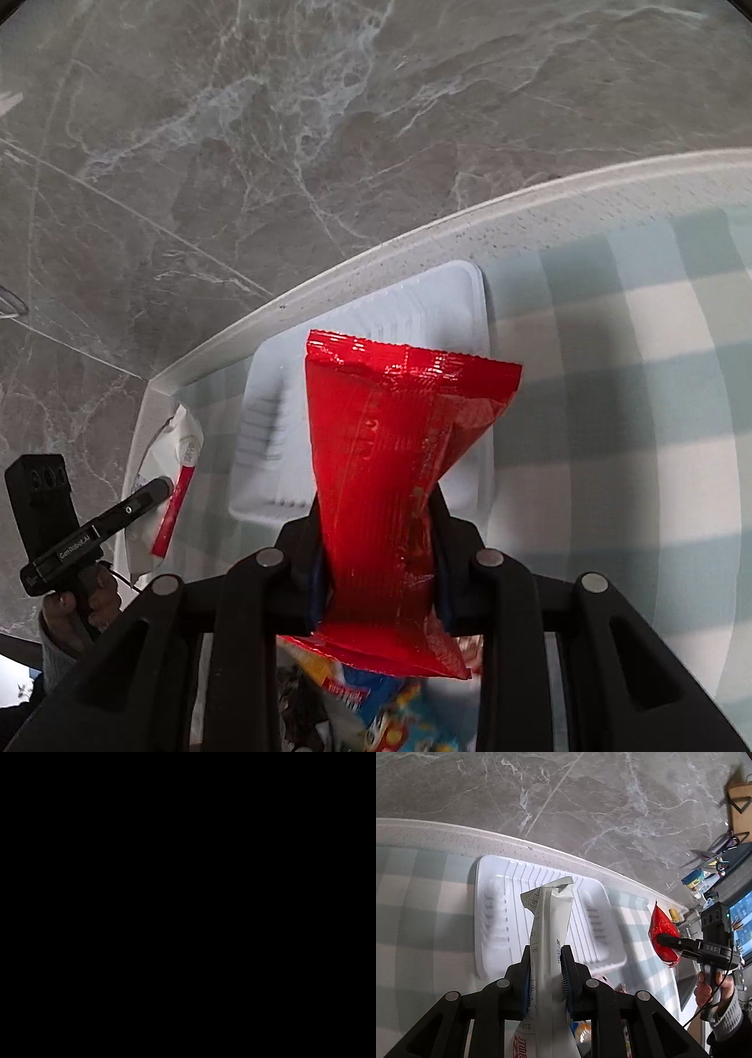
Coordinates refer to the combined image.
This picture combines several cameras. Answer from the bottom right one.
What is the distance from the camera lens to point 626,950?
1.233 ft

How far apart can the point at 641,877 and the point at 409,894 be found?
0.538m

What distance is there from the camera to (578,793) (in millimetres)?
211

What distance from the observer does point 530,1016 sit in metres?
0.075

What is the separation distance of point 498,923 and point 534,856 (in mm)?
133

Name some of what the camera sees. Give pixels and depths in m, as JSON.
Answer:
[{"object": "white packet", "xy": [549, 951], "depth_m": 0.097}, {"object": "tray", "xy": [498, 886], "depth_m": 0.257}]

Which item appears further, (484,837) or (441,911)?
(484,837)

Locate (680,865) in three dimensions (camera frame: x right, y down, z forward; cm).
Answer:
(38.7, -13.0, 45.4)

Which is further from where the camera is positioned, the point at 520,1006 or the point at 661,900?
the point at 661,900

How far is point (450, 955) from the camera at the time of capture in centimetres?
16.5

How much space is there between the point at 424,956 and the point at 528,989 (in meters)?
0.156

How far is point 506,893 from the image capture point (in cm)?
26.1

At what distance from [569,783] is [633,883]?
345 mm

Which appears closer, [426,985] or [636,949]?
[426,985]

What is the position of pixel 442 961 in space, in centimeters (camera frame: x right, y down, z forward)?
(-14.1, 6.7, 15.5)

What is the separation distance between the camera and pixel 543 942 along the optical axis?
3.91 inches

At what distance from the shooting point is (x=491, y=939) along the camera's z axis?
0.688 ft

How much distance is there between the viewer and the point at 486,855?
24.9cm
